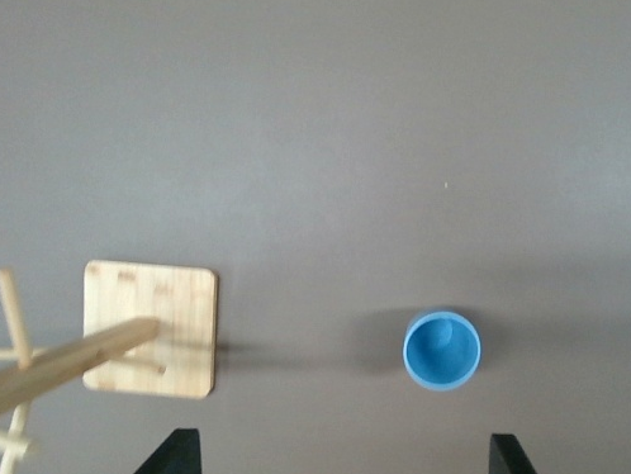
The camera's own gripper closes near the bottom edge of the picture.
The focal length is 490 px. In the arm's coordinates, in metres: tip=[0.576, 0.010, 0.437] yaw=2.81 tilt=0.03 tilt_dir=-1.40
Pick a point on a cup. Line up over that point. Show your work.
Cup: at (441, 342)
Where the gripper would land: (374, 304)
Error right in the image ≈ 0.080 m
Error up in the image ≈ -0.045 m
Image right, in the arm's axes = (cos(yaw), sin(yaw)) = (cos(2.81), sin(2.81)) = (-0.946, 0.326)
Image up, in the arm's axes = (-sin(yaw), cos(yaw)) = (-0.326, -0.946)
Move = error right × image right + error up × image up = 0.080 × (-0.946, 0.326) + (-0.045) × (-0.326, -0.946) = (-0.061, 0.069) m
Goal = tip + move = (0.576, 0.010) + (-0.061, 0.069) = (0.515, 0.079) m
Distance to move = √((-0.061)² + 0.069²) = 0.092 m
Lined up before moving (within 0.02 m)? 0.092 ≥ 0.02, so no
